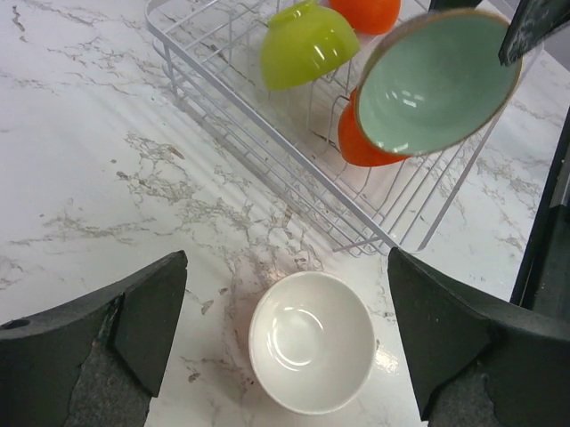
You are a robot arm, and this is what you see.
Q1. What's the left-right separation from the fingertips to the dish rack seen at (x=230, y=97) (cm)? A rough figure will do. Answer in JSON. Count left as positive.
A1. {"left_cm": 5}

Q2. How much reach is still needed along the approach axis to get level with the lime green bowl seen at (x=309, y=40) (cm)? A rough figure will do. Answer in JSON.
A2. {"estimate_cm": 26}

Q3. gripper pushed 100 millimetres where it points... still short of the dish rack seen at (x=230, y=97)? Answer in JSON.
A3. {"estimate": true}

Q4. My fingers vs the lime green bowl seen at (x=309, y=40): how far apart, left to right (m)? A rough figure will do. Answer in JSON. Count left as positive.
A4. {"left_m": -0.02}

